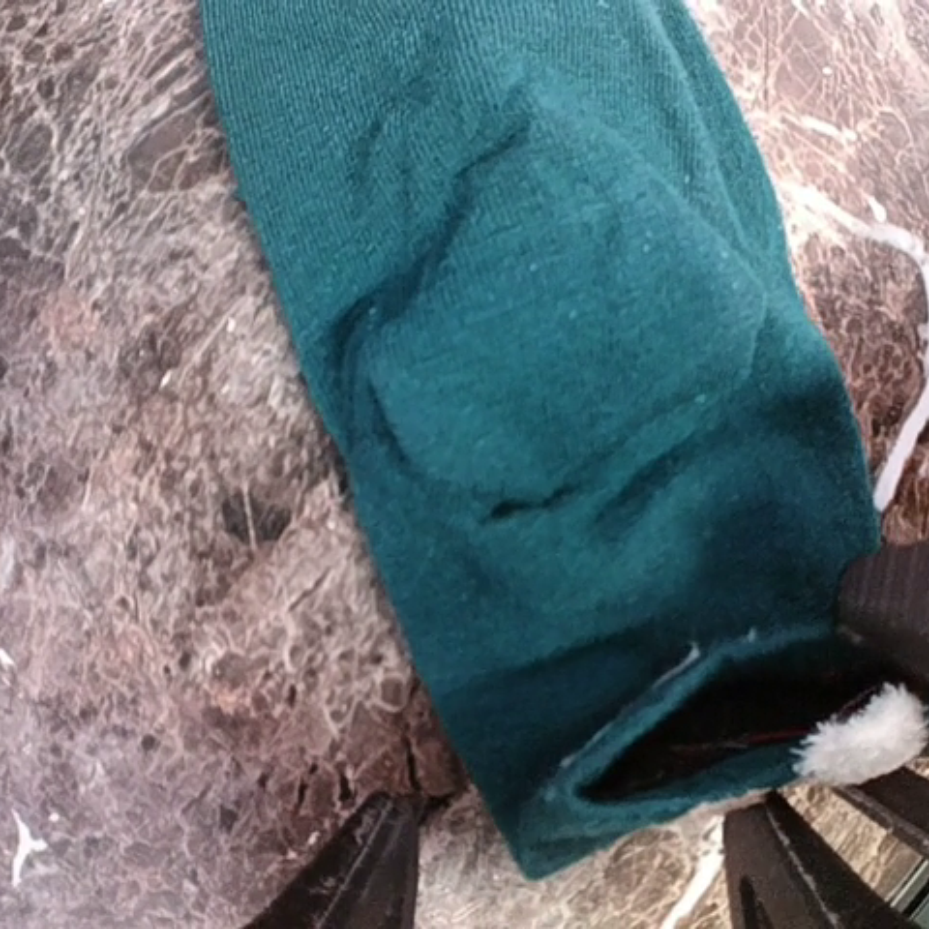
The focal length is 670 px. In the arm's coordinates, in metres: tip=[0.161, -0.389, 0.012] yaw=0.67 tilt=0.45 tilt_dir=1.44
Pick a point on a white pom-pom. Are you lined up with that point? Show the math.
White pom-pom: at (862, 736)
Going straight down, the gripper lands at: (567, 812)
Offset right in the picture ≈ 0.032 m
Offset up in the picture ≈ 0.017 m
Picture right, in the arm's axes = (cos(yaw), sin(yaw)) = (cos(0.67), sin(0.67)) = (0.784, 0.621)
Picture up, in the arm's axes = (-sin(yaw), cos(yaw)) = (-0.621, 0.784)
Move = offset right × picture right + offset up × picture up = 0.032 × (0.784, 0.621) + 0.017 × (-0.621, 0.784) = (0.015, 0.033) m
Goal = tip + move = (0.161, -0.389) + (0.015, 0.033) = (0.176, -0.356) m
Length of the move = √(0.015² + 0.033²) = 0.036 m
Lined up (within 0.02 m)? 0.036 ≥ 0.02, so no
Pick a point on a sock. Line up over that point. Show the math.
Sock: at (554, 370)
Going straight down, the gripper lands at: (567, 812)
Offset right in the picture ≈ 0.000 m
Offset up in the picture ≈ 0.064 m
Picture right, in the arm's axes = (cos(yaw), sin(yaw)) = (cos(0.67), sin(0.67)) = (0.784, 0.621)
Picture up, in the arm's axes = (-sin(yaw), cos(yaw)) = (-0.621, 0.784)
Move = offset right × picture right + offset up × picture up = 0.000 × (0.784, 0.621) + 0.064 × (-0.621, 0.784) = (-0.040, 0.050) m
Goal = tip + move = (0.161, -0.389) + (-0.040, 0.050) = (0.121, -0.339) m
Length of the move = √((-0.040)² + 0.050²) = 0.064 m
Lined up already (within 0.02 m)? 0.064 ≥ 0.02, so no
